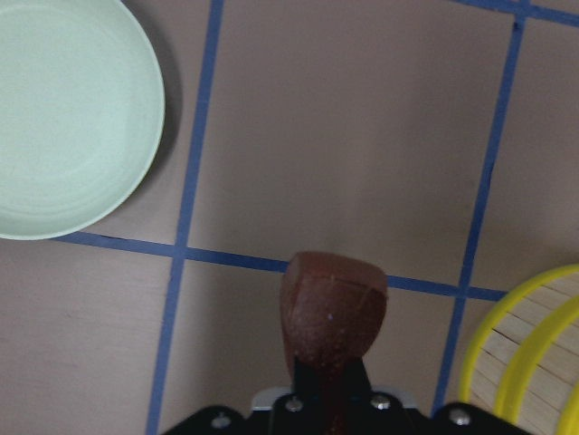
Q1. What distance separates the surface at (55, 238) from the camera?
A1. around 33.3 centimeters

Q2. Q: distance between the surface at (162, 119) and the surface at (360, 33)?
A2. around 17.1 centimeters

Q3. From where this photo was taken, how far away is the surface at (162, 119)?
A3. around 30.4 centimeters

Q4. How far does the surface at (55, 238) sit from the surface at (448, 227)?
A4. around 32.2 centimeters

